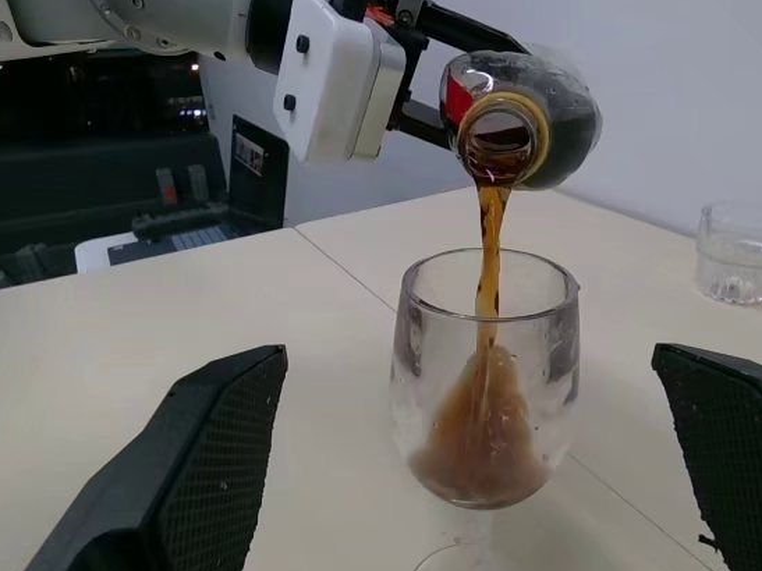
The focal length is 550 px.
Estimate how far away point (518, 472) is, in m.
0.197
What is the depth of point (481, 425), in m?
0.189
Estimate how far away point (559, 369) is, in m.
0.187
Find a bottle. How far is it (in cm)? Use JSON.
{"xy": [520, 113], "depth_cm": 16.6}
